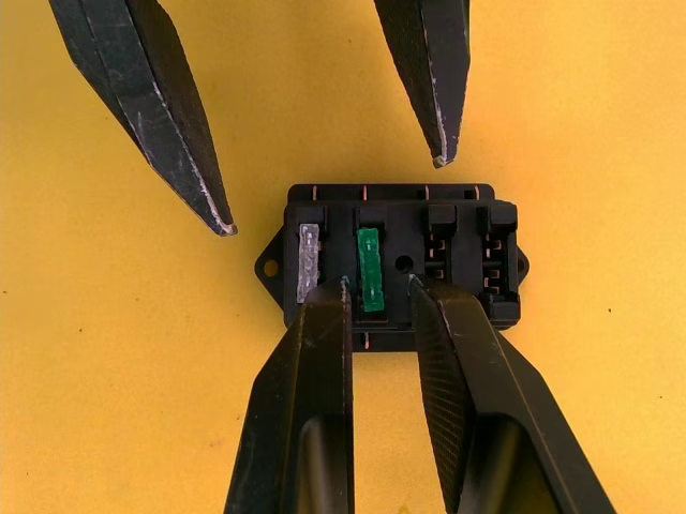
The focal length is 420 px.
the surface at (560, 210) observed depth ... 0.135 m
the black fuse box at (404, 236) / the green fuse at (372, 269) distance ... 0.013 m
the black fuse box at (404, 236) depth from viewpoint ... 0.115 m
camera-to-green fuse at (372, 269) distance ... 0.111 m
